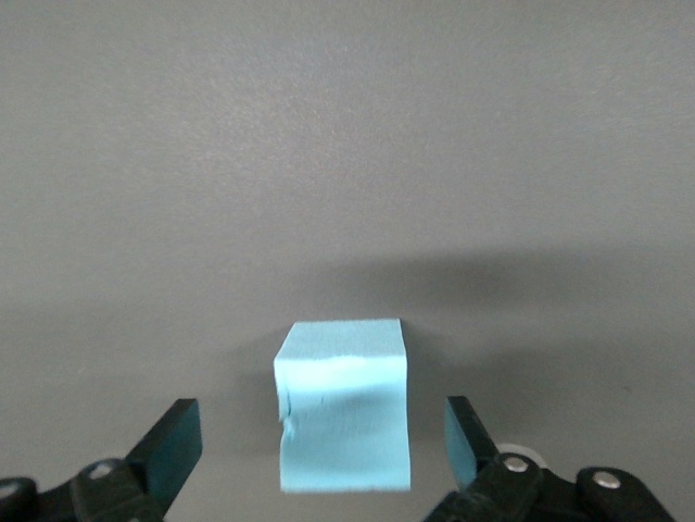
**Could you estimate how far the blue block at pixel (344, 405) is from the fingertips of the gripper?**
1.1 cm from the fingertips.

